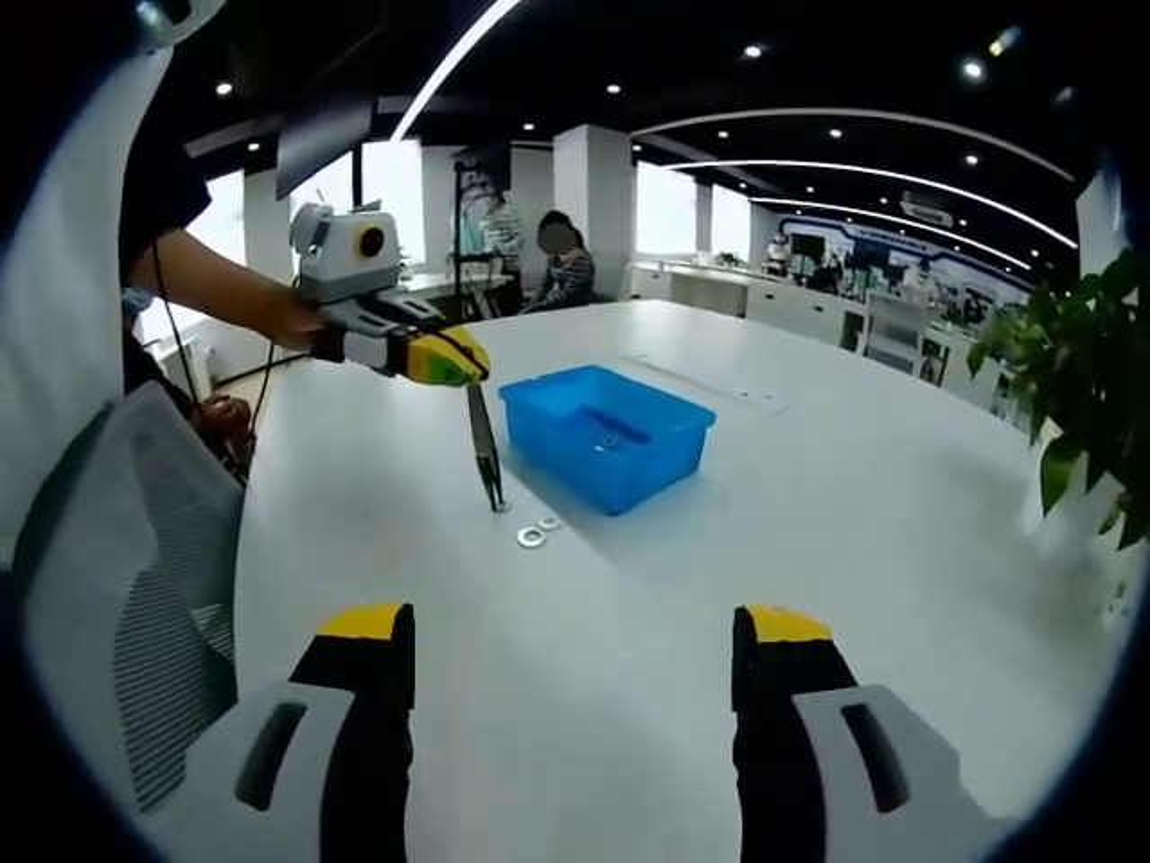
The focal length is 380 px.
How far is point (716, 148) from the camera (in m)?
3.803
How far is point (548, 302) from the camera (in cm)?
221.9
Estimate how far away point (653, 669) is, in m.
0.163
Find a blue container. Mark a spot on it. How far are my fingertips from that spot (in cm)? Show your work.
Where the fingertips would meet: at (588, 612), depth ≈ 12.5 cm
Blue container: at (611, 434), depth ≈ 37.9 cm
Forward = object depth - fingertip depth = 37.9 - 12.5 = 25.4 cm
Right of the fingertips ≈ 3.1 cm
Down from the fingertips ≈ -6.6 cm
Straight-line distance = √(forward² + right² + down²) = √(25.4² + 3.1² + (-6.6)²) = 26.4 cm
